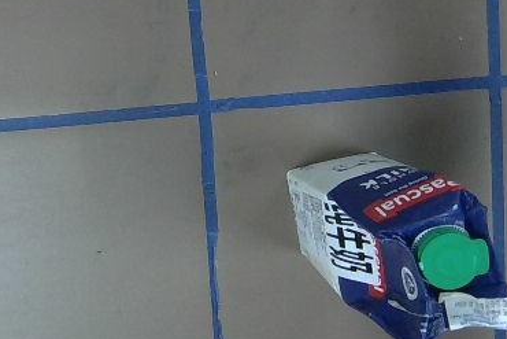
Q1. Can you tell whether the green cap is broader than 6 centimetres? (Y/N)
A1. N

